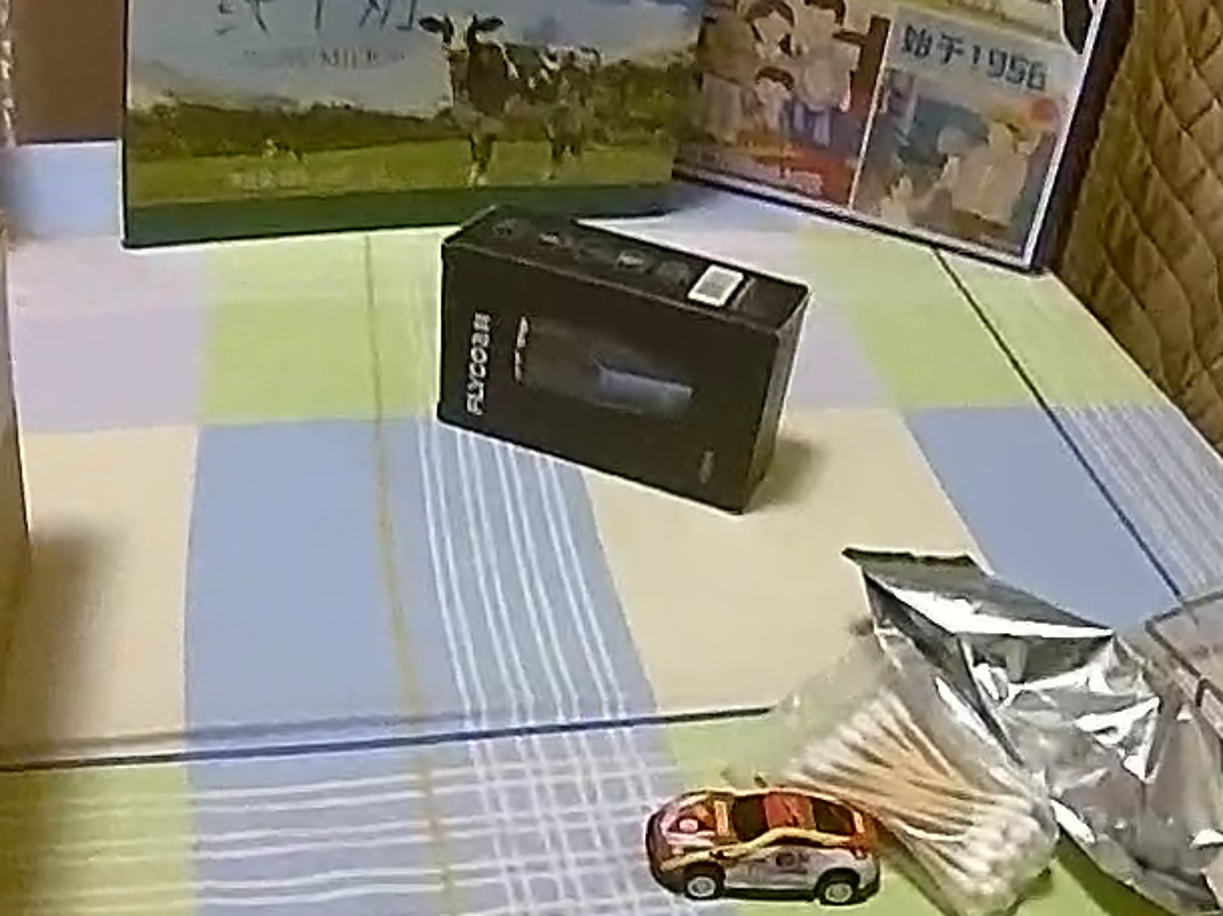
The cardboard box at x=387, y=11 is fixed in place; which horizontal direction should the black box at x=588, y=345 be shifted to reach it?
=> left
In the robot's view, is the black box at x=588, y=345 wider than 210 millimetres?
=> nope
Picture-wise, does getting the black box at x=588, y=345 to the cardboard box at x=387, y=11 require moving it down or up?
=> up
